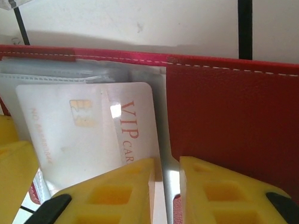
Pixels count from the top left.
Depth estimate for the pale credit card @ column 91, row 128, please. Its depth is about 9.3 centimeters.
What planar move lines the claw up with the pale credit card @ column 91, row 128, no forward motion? Go 3.0 centimeters left and 1.5 centimeters up.
